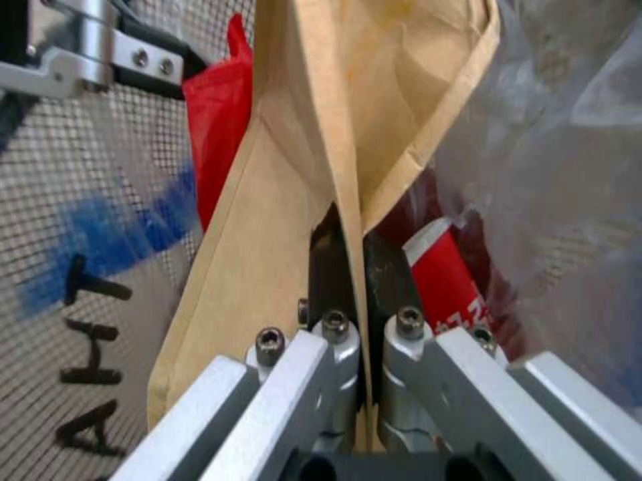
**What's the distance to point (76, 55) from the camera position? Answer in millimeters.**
around 128 millimeters

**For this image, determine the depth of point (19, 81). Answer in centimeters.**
around 11.9 centimeters

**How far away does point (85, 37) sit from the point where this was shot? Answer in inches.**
around 5.0 inches

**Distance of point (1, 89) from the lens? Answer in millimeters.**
around 119 millimeters

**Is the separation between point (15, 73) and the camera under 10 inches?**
yes

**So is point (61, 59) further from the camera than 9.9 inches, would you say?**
no

